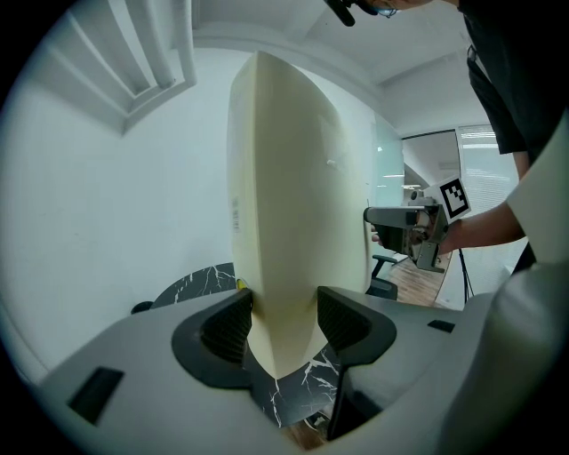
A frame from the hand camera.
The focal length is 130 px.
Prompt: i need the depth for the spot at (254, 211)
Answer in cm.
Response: About 8.1 cm from the camera.

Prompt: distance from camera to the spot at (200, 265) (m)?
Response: The spot at (200, 265) sits about 0.961 m away.

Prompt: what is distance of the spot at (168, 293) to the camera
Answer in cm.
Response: I'd say 44.1 cm.

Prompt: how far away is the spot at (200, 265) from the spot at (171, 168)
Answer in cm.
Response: I'd say 78.4 cm.

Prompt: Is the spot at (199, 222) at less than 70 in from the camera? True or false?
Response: true

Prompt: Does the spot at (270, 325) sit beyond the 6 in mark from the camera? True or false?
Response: false

